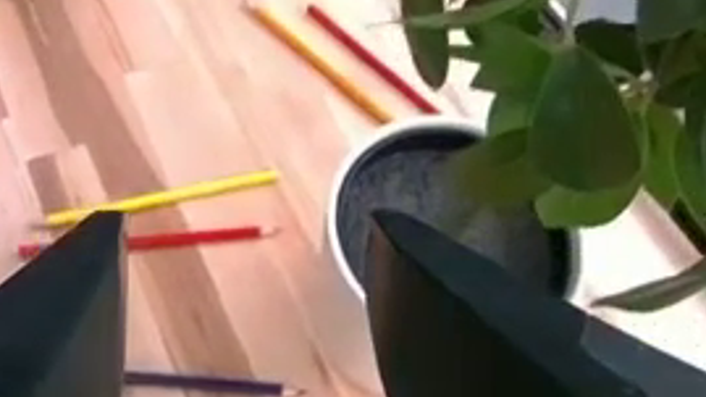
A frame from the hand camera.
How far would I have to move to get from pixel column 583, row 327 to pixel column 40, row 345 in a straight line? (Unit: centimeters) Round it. About 5 cm
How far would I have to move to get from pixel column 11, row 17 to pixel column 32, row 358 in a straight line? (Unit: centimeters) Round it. About 62 cm
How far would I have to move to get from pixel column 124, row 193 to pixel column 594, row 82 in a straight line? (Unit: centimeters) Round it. About 42 cm
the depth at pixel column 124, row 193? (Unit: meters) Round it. About 0.57 m
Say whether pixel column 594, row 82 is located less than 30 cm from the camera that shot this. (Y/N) Y
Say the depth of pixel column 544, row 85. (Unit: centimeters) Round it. About 22 cm
